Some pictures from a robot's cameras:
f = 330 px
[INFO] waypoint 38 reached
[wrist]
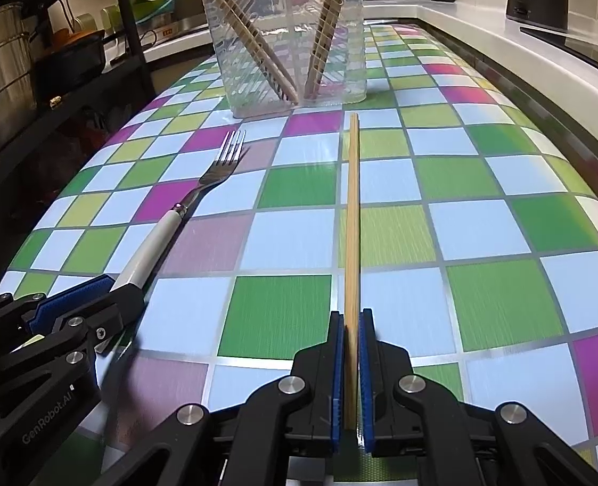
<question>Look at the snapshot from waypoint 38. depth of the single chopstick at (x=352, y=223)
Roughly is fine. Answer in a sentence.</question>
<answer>It's roughly 170 mm from the lens.</answer>
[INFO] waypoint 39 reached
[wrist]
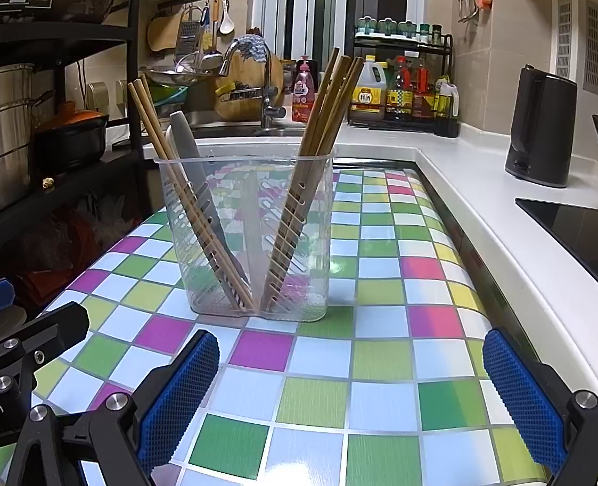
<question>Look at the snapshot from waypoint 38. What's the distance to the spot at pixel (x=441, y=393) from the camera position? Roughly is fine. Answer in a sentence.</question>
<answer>Its depth is about 69 mm.</answer>
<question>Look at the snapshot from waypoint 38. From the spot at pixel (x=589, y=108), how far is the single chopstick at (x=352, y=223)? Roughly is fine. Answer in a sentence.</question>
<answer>My estimate is 222 mm.</answer>
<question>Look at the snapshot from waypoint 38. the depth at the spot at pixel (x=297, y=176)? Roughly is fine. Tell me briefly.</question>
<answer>Estimated at 213 mm.</answer>
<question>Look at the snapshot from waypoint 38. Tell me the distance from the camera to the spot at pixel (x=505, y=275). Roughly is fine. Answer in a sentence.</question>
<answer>The camera is 127 mm from the spot at pixel (x=505, y=275).</answer>
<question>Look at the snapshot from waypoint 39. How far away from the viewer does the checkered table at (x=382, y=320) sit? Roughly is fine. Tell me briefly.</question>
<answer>Somewhere near 287 mm.</answer>
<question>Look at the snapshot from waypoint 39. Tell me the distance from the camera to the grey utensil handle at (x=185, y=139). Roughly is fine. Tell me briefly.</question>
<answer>247 mm, roughly.</answer>
